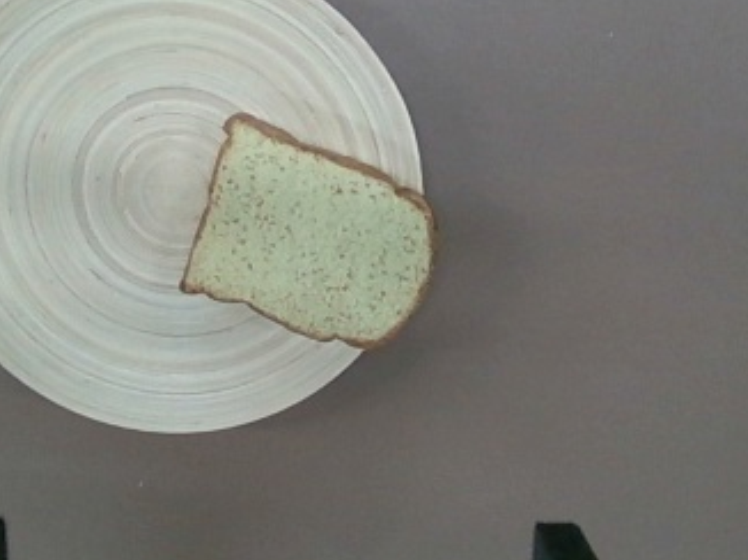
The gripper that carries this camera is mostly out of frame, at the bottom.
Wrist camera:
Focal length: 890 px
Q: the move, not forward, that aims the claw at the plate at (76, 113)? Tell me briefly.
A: Roughly 0.144 m left and 0.083 m up.
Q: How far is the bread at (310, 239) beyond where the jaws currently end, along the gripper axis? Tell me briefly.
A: The bread at (310, 239): 0.367 m.
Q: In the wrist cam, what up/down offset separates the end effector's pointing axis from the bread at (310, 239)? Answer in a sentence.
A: Nudge it 0.008 m up.
